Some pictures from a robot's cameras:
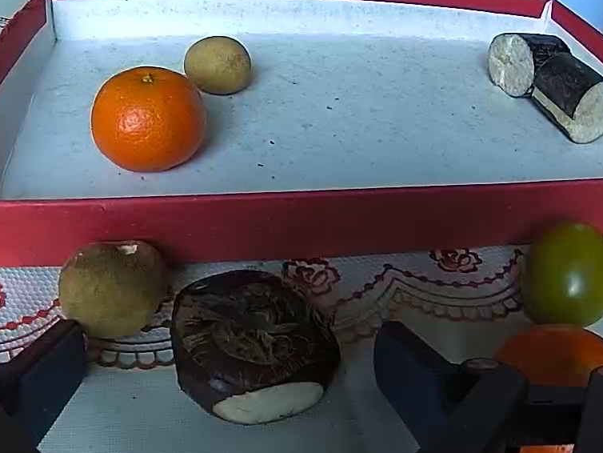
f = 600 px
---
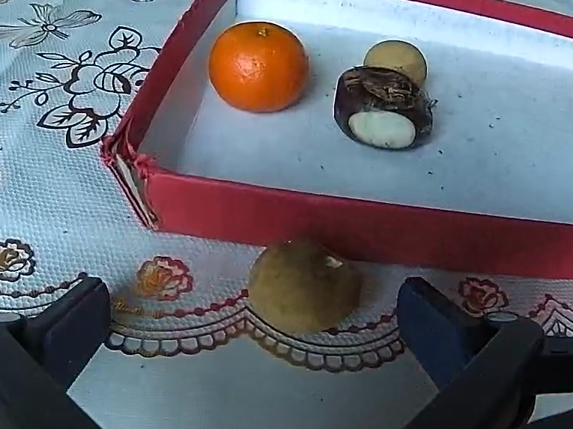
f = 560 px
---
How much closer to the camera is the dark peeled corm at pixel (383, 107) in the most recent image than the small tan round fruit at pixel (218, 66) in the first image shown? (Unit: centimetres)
4.7
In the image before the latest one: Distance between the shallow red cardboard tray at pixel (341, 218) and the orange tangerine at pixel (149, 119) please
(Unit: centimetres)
7.7
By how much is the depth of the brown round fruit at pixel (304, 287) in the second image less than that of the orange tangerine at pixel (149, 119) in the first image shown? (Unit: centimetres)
6.3
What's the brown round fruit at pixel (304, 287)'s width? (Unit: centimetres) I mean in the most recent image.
3.1
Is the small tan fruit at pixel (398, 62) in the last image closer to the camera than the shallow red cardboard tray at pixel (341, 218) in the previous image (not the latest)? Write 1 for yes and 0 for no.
0
